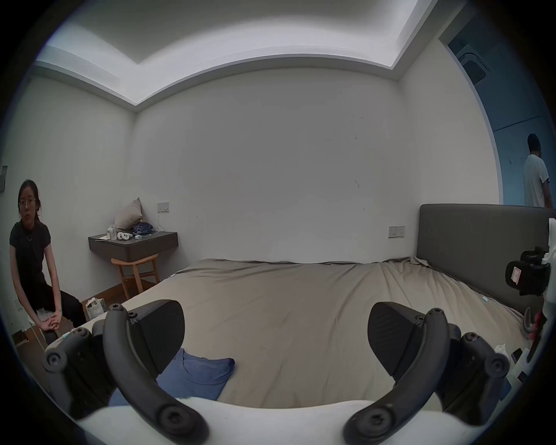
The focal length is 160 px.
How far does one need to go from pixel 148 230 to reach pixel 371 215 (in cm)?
201.3

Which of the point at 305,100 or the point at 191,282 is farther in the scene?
the point at 305,100

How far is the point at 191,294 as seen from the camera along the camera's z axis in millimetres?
759

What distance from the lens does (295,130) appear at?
3.961ft

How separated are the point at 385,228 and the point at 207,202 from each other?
155.0 cm

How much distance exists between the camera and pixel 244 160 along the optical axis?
1.28 metres

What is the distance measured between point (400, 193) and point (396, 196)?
0.06 metres

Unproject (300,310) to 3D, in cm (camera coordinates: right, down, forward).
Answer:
(10.0, 38.8, 66.5)

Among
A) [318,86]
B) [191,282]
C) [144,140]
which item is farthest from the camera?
[144,140]

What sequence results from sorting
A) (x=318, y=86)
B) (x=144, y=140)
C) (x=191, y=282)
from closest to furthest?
1. (x=191, y=282)
2. (x=318, y=86)
3. (x=144, y=140)

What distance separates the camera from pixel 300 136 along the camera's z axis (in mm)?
1208

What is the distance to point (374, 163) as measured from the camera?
45.49 inches

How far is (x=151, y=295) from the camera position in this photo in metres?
0.68

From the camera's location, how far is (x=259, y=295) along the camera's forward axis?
2.637ft

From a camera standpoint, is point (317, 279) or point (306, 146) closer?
point (317, 279)

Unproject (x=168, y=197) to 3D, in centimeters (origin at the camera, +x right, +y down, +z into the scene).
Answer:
(-109.9, -25.7, 140.2)

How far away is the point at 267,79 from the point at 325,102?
60.5 cm

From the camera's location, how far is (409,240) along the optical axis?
1.17 metres

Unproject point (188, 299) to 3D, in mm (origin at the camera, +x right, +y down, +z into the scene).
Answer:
(-461, 391, 704)

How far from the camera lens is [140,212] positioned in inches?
53.93

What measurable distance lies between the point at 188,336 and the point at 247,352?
23.2cm

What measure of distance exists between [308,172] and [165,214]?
1.43 metres
